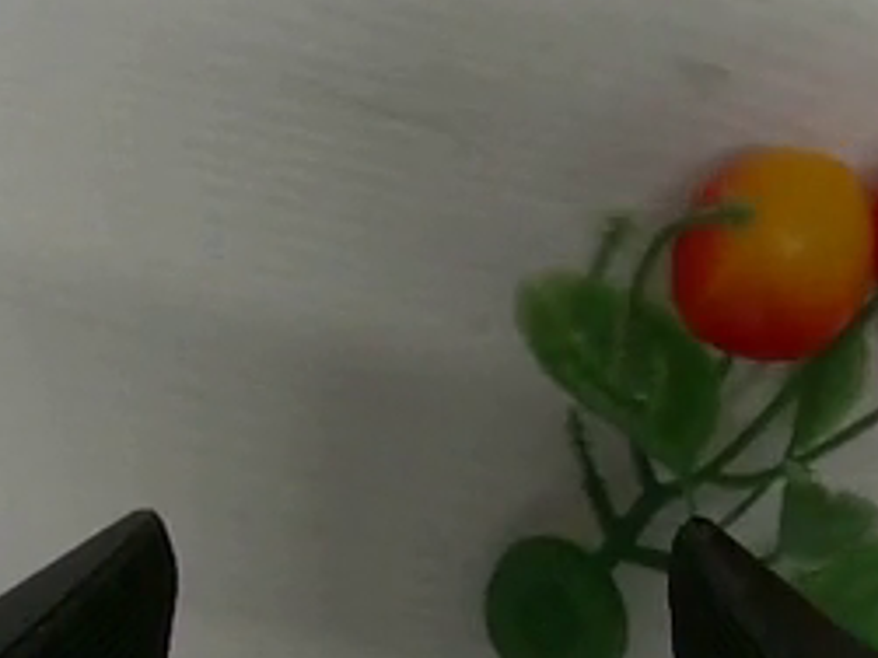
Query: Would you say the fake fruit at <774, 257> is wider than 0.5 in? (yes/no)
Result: yes
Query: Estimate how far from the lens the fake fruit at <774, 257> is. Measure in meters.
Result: 0.160
